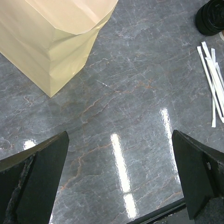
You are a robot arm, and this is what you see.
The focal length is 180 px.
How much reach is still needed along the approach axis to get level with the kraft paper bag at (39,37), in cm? About 6.2cm
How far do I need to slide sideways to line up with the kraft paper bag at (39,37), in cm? Left: 6.6cm
